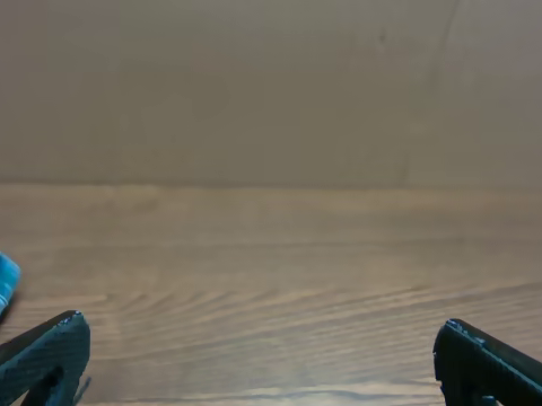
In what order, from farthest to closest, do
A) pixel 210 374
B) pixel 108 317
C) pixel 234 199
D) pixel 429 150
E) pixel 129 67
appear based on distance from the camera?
pixel 429 150 → pixel 234 199 → pixel 129 67 → pixel 108 317 → pixel 210 374

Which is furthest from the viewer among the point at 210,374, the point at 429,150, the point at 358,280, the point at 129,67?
the point at 429,150

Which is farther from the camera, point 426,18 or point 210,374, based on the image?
point 426,18

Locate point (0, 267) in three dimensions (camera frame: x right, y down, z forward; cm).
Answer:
(-25.5, 6.1, 33.7)

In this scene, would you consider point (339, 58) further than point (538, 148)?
No

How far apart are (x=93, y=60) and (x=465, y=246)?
59.1 cm

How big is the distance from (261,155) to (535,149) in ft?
1.67

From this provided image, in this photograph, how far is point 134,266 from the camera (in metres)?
0.43

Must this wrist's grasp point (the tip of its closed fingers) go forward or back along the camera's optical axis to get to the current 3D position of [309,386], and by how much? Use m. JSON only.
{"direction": "forward", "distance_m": 0.225}

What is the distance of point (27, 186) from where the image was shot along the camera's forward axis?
0.57m

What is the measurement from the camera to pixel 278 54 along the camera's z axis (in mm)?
529

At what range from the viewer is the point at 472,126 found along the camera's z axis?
636 mm

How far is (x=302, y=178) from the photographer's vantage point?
2.103ft

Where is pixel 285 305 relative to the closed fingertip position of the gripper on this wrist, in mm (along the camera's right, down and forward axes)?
(18, 78, 306)

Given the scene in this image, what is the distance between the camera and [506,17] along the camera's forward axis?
1.797 feet

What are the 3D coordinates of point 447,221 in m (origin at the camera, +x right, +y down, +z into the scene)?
(0.285, 0.030, 0.593)

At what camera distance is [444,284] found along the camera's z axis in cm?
45.6

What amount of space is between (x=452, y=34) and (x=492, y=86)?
0.403 feet

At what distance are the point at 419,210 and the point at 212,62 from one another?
407 mm

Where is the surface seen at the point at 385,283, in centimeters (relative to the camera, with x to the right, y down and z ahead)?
(14.0, 9.9, 45.0)

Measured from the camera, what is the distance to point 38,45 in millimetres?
480

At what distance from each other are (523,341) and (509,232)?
0.24 m

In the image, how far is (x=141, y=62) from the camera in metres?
0.51

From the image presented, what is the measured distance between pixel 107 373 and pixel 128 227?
0.746ft

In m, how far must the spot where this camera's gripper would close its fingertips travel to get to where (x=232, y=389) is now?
0.25

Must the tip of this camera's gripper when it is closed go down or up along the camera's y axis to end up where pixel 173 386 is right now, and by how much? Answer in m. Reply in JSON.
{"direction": "down", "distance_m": 0.122}
